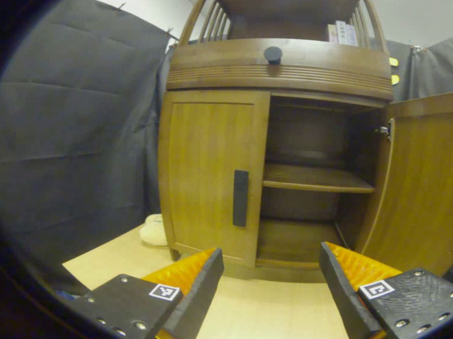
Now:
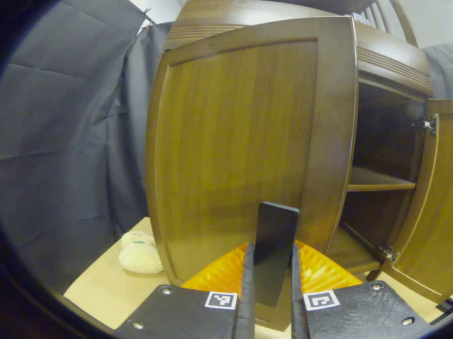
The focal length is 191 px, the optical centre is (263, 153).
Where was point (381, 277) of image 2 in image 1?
hidden
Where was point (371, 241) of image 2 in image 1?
[347, 240]
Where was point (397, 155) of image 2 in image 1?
[367, 160]
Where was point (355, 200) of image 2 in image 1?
[343, 201]
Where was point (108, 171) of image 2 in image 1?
[146, 169]
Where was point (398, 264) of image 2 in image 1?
hidden
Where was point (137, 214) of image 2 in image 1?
hidden
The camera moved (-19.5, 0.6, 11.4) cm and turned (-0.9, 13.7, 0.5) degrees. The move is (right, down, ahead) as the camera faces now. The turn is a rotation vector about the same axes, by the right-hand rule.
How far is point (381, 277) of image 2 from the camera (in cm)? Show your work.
In image 1: hidden, so can't triangulate
Estimated depth ≈ 41.9 cm
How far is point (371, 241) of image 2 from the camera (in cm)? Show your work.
In image 1: (347, 240)
Lens distortion: too large to triangulate
Estimated depth ≈ 47.9 cm
